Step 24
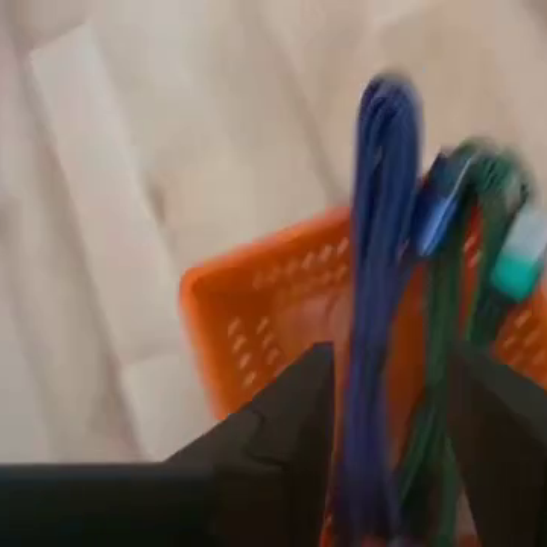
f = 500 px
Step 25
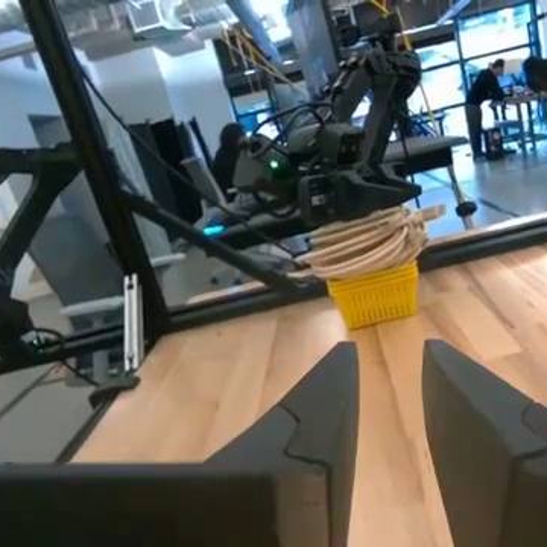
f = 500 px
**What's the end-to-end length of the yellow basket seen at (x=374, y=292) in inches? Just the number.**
4.1

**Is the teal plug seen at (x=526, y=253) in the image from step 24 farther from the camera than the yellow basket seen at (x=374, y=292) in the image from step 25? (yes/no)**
no

